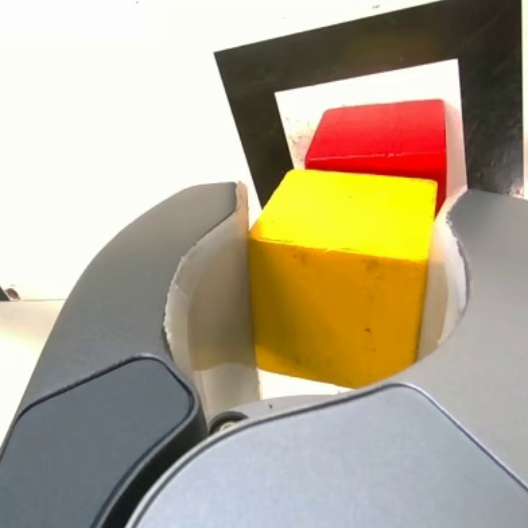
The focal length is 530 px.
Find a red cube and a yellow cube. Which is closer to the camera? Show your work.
Red cube: pixel (396, 139), depth ≈ 15.3 cm
Yellow cube: pixel (340, 243), depth ≈ 11.2 cm
Comparison: 11.2 < 15.3
Closer: yellow cube
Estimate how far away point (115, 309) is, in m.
0.083
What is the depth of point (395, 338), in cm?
11.4
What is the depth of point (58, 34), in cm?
19.7
